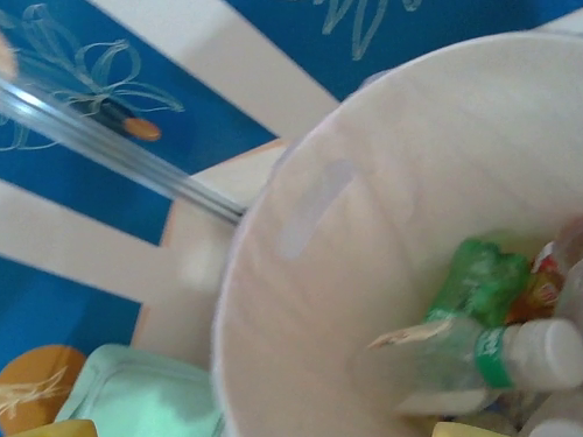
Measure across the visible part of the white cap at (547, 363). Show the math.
True size ≈ 4.0 cm
Edge pixels: (542, 319), (550, 390)
Size in pixels = √((550 − 542)² + (390 − 319)²) = 71 px
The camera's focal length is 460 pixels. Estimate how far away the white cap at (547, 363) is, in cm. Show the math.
Distance = focal length × true size ÷ size in pixels = 460 × 4.0 ÷ 71 = 25.9 cm
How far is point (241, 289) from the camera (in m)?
0.33
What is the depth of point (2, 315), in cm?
67.9
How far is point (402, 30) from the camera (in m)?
0.44
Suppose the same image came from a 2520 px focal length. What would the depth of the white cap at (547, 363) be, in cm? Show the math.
Distance = focal length × true size ÷ size in pixels = 2520 × 4.0 ÷ 71 = 142.0 cm
